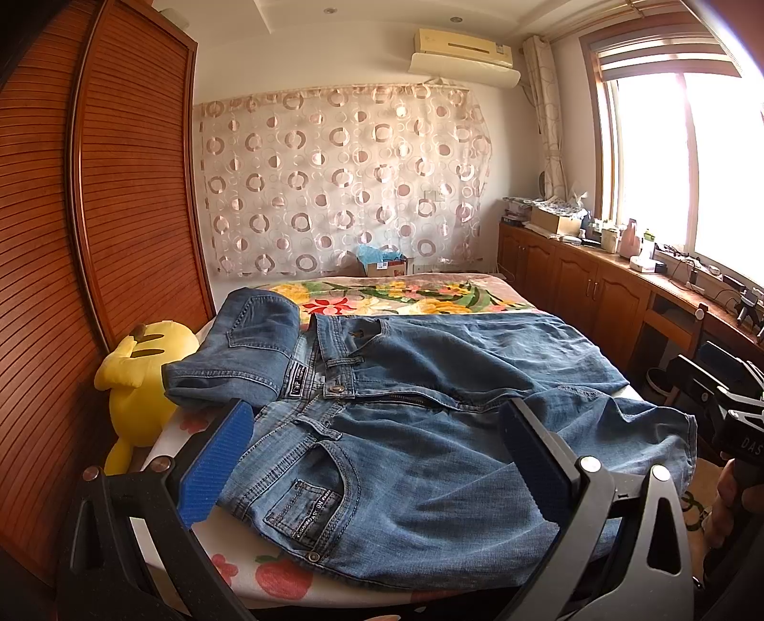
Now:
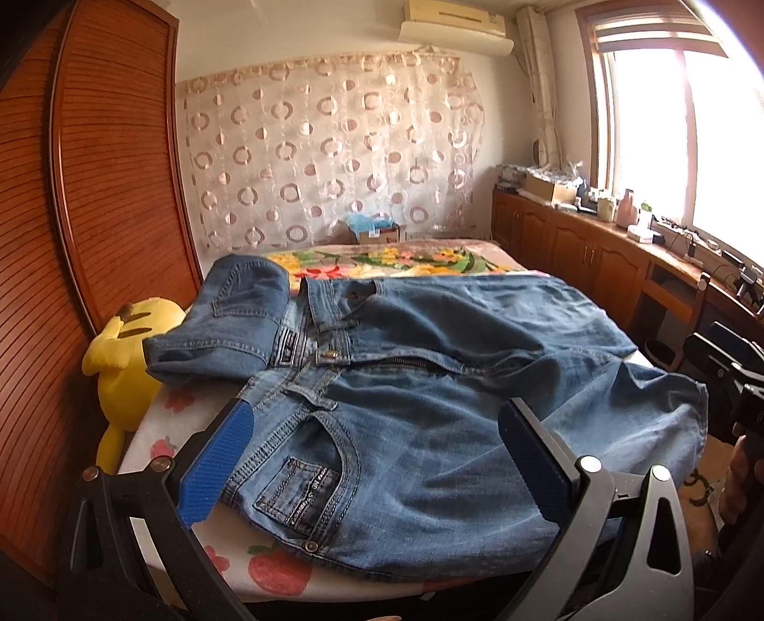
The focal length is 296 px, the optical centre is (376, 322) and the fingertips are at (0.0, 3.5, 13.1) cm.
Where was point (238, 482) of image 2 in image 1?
[251, 499]
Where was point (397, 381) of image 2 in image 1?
[397, 415]
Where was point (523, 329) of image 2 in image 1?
[516, 368]
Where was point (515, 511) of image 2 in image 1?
[497, 533]
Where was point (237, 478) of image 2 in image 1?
[249, 495]
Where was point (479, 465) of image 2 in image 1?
[466, 492]
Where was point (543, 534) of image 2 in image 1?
[520, 554]
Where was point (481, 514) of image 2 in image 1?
[465, 535]
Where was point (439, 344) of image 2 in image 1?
[437, 382]
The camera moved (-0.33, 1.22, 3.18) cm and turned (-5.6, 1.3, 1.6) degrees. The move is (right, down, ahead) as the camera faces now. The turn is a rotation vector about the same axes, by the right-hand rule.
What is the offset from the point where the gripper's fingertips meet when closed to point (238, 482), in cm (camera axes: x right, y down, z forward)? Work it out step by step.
In image 1: (251, 499)
Lens distortion: significant, but it mostly cancels in the depth
Corrected for the turn = (251, 499) rotated by (5.6, -1.3, -1.6) degrees = (254, 466)
Parallax in x = 254 - 238 = 16 px
Pixels from centre = 254 - 376 = -122 px
Depth = (focal length * move right - pixels from centre * move ahead) / parallax = (296 * (-0.33) - (-122) * 3.18) / 16 = (-97.68 - (-387.96)) / 16 = 290.28 / 16 = 18.1 cm
Right of the camera ~ -10.3 cm
Down from the camera ~ 12.0 cm
Offset = (right, down, depth) - fingertips = (-10.3, 12.0, 18.1) - (0.0, 3.5, 13.1) = (-10.3, 8.5, 5.0) cm
Would the fingertips close on that exact spot? no
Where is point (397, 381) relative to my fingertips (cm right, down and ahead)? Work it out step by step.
In image 1: (397, 415)
Lens distortion: small
Corrected for the turn = (397, 415) rotated by (5.6, -1.3, -1.6) degrees = (392, 383)
Parallax in x = 392 - 397 = -5 px, too small to triangulate
Depth ~ 29.8 cm
Right of the camera ~ 2.2 cm
Down from the camera ~ 6.1 cm
Offset = (right, down, depth) - fingertips = (2.2, 6.1, 29.8) - (0.0, 3.5, 13.1) = (2.2, 2.6, 16.7) cm
Would the fingertips close on that exact spot? no
